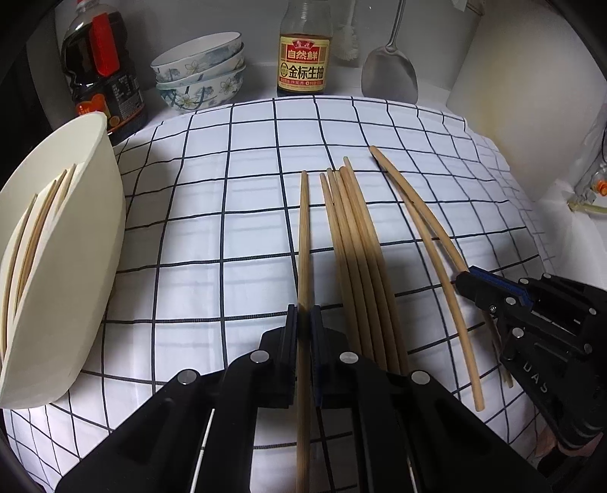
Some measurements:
How far into the scene is the soy sauce bottle at pixel (x=303, y=57), counting from the camera (centimeters)? Answer: 20.1
Please tell me the depth of the metal spatula at pixel (x=388, y=76) as seen from the camera. I need it in centimeters. Answer: 23.1
Tell me how far it is between the checked cloth at pixel (x=227, y=235) and the spot at (x=206, y=219). I need it in centimeters. Answer: 2.4
Need the closer of the spot at (x=235, y=297) and the spot at (x=206, y=219) to the camera. Answer: spot at (x=235, y=297)
